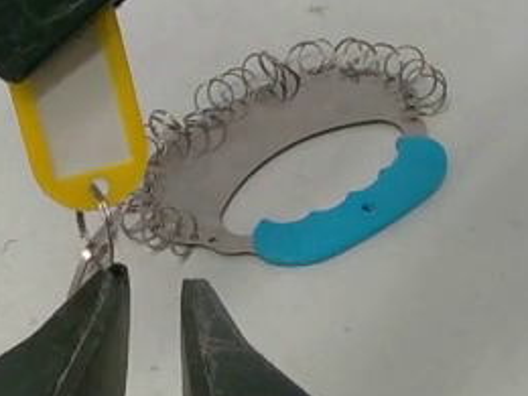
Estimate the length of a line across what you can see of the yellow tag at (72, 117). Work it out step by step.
Real size: about 2.2 cm
Opposite edges: (20, 131), (136, 100)
Size in pixels = sqrt((136 - 20)^2 + (131 - 100)^2) = 120 px
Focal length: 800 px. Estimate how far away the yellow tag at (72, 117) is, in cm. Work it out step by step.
Distance = focal length * real size / size in pixels = 800 * 2.2 / 120 = 14.7 cm
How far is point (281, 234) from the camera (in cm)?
38.8
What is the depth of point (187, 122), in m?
0.45
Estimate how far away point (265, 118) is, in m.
0.45
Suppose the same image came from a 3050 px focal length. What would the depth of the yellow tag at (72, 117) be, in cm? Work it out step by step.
Distance = focal length * real size / size in pixels = 3050 * 2.2 / 120 = 55.9 cm
